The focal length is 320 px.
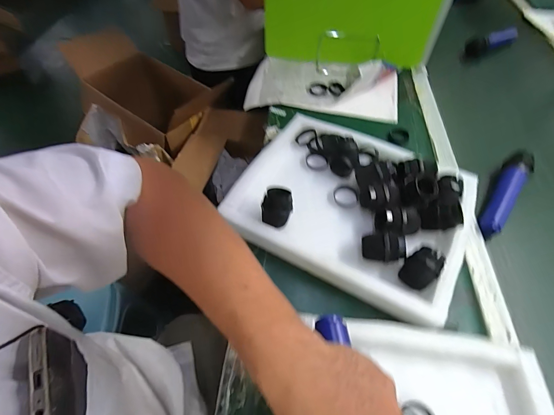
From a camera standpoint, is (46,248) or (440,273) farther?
(440,273)

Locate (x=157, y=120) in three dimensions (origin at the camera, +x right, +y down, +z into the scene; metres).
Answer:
(-0.493, -0.362, 1.306)

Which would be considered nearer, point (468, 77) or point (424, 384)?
point (424, 384)

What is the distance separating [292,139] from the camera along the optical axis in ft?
2.040

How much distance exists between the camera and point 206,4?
1.034m

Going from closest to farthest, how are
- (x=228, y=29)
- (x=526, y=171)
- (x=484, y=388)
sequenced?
(x=484, y=388)
(x=526, y=171)
(x=228, y=29)

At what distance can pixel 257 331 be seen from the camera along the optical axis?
0.766 feet

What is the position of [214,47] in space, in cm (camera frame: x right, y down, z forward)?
(-21.6, -55.5, 109.4)

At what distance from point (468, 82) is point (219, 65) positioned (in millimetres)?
798

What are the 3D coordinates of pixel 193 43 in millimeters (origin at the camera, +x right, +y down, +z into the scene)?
(-295, -582, 1120)

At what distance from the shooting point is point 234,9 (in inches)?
39.90

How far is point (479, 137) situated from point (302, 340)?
0.958 meters

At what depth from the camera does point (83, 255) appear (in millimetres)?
254

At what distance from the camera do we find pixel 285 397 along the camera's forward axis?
22.2 centimetres

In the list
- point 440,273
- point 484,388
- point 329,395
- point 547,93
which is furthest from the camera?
point 547,93

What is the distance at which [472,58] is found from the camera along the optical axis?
92.5 cm

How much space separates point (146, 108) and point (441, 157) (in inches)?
44.66

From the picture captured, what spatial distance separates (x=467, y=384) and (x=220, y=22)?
120.5 centimetres

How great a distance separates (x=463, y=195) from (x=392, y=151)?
0.137 m

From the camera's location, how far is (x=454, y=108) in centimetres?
94.5

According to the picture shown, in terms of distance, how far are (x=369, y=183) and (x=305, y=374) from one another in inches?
14.38

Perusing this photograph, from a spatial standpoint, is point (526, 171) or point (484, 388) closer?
point (484, 388)

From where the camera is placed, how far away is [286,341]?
0.767 ft
